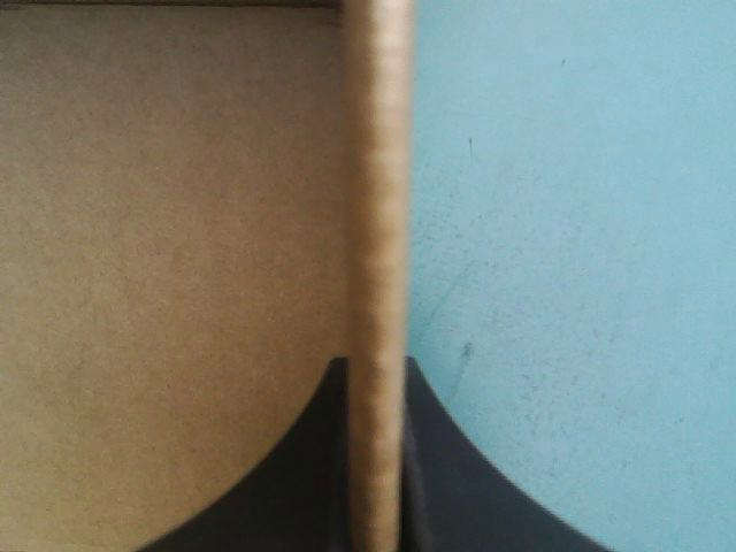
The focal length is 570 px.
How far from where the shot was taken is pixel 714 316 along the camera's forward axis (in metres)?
0.36

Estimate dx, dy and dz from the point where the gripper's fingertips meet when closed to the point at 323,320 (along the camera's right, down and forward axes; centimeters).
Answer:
(-1.4, -1.2, 4.2)

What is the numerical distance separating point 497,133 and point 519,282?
0.11 m

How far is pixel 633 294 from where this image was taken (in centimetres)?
37.0

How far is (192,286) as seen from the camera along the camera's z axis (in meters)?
0.17

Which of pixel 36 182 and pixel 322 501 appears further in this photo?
pixel 36 182

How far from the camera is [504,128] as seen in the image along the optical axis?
1.327 feet

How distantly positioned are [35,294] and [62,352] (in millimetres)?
20

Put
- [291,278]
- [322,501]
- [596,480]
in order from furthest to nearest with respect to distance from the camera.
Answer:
[596,480] > [291,278] > [322,501]

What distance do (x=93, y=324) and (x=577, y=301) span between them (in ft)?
0.97

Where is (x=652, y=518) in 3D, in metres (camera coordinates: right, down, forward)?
(0.169, 0.159, 0.338)

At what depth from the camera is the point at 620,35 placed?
0.41 meters

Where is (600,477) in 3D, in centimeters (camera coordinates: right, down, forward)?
(14.1, 13.8, 34.6)

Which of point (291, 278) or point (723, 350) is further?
point (723, 350)

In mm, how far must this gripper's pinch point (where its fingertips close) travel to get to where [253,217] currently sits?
69

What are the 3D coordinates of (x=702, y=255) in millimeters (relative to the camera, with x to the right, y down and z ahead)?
(218, 4, 373)

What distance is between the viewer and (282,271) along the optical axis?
0.544ft

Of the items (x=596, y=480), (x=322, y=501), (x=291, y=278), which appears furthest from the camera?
(x=596, y=480)

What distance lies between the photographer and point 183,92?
16.4 cm

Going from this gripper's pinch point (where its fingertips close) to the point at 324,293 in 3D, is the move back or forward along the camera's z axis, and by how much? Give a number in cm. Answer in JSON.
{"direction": "forward", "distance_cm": 4.1}

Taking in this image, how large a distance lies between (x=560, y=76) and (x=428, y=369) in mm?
229

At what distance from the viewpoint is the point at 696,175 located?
38.5cm

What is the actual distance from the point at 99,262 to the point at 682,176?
366 millimetres

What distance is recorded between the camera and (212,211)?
16.8 centimetres

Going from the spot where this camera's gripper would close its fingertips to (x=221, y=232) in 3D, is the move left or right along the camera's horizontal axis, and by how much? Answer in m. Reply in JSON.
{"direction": "left", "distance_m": 0.044}

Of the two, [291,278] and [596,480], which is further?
[596,480]

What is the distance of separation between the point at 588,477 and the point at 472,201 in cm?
18.8
